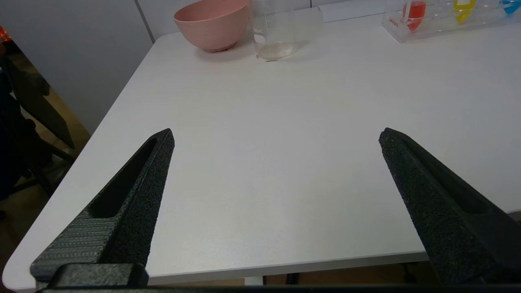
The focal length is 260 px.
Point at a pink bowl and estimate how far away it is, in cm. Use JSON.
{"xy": [212, 20], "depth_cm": 44.9}
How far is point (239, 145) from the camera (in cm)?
31.7
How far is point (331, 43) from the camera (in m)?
0.46
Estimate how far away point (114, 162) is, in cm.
33.5
